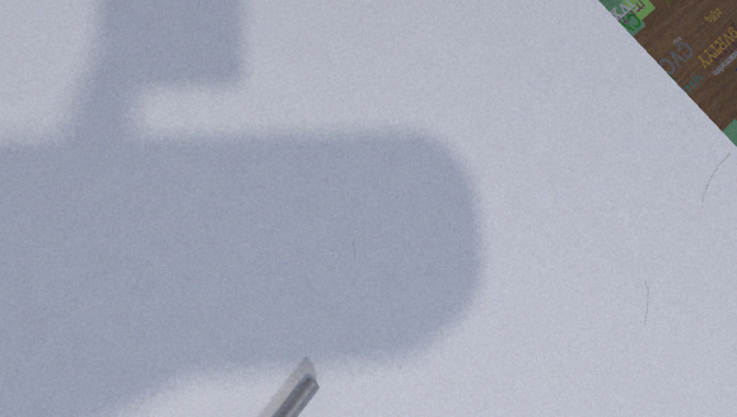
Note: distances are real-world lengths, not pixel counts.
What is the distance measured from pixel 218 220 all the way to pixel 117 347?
5.6cm

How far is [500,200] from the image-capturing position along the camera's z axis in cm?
29.9

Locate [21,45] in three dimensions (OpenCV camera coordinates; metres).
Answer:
(-0.125, -0.059, 0.275)

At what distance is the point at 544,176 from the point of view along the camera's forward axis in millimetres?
308

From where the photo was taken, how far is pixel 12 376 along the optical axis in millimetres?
238

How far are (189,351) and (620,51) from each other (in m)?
0.225

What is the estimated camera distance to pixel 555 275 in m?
0.294

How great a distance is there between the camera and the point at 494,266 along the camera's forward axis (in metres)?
0.289

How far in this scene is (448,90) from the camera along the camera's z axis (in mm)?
310

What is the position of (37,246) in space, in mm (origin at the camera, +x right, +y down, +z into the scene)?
(-111, 13, 253)

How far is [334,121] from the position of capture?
29.4 centimetres

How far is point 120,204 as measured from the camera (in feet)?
0.867

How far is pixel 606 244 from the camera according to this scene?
0.997 feet

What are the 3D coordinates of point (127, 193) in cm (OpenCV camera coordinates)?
(-8.4, -0.5, 26.6)
